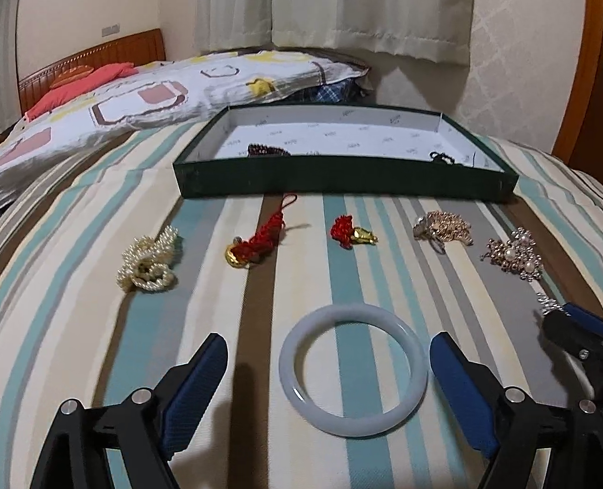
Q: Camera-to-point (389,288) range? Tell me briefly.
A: Looks like 16.3 centimeters.
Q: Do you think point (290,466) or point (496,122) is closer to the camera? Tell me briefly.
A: I'd say point (290,466).
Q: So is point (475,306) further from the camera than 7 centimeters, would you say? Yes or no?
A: Yes.
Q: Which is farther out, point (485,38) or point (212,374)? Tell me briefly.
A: My answer is point (485,38).
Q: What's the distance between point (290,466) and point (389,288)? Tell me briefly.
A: Roughly 11.3 centimeters.
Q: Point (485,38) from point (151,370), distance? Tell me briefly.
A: Looks like 104.0 centimeters.
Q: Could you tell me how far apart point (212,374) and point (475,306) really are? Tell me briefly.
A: They're about 15.0 centimeters apart.
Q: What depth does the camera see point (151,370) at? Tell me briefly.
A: Looks like 12.2 centimeters.
